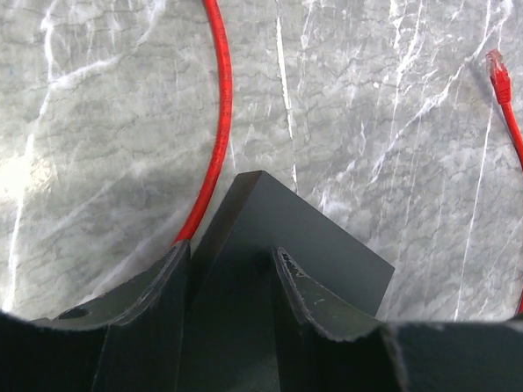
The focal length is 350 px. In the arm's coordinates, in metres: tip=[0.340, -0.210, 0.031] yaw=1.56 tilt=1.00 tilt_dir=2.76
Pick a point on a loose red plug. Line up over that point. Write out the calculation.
Loose red plug: pixel (497, 68)
Where the gripper would land: (233, 254)
Error right in the picture ~ 0.236 m
Error up in the picture ~ 0.136 m
Picture right, in the arm's axes = (cos(yaw), sin(yaw)) = (cos(1.56), sin(1.56)) = (0.011, 1.000)
Picture up, in the arm's axes = (-sin(yaw), cos(yaw)) = (-1.000, 0.011)
Move = error right * picture right + error up * picture up = 0.236 * (0.011, 1.000) + 0.136 * (-1.000, 0.011) = (-0.133, 0.237) m
New position = tip + move = (0.340, -0.210) + (-0.133, 0.237) = (0.207, 0.027) m
Length of the move = sqrt((-0.133)**2 + 0.237**2) = 0.272 m
Lined up already (within 0.02 m)? 0.272 >= 0.02, so no
